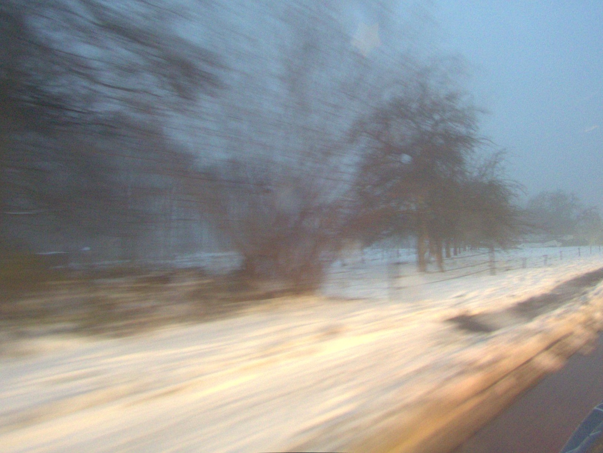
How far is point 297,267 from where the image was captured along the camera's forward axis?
618 cm

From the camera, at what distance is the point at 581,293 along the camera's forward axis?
27.0ft

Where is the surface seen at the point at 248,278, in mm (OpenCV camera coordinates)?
(-866, 798, 6067)

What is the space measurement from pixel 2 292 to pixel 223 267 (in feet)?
9.58

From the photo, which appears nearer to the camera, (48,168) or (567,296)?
(567,296)

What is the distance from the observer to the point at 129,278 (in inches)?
239

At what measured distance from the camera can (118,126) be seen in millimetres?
3437

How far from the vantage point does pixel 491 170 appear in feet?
68.3

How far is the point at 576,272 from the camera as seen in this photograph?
10.7 m

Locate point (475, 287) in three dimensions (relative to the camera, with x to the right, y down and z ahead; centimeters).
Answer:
(394, 133, 843)

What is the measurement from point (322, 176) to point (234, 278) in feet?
7.19

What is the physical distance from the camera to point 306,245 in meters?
6.53

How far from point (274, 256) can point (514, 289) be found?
5.54m

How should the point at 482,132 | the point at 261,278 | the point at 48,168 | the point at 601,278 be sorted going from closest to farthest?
the point at 261,278 → the point at 48,168 → the point at 601,278 → the point at 482,132

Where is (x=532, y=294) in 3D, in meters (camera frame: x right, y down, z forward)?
(4.93, 1.40, 7.95)

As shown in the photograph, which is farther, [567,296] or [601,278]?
[601,278]

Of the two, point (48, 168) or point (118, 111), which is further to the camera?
point (48, 168)

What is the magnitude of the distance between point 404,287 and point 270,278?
15.1 ft

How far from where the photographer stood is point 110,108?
3.62m

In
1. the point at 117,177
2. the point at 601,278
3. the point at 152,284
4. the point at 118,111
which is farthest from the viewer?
the point at 601,278

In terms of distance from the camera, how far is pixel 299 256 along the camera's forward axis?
616 cm

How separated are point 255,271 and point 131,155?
295 centimetres

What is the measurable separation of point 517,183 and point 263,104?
2260cm
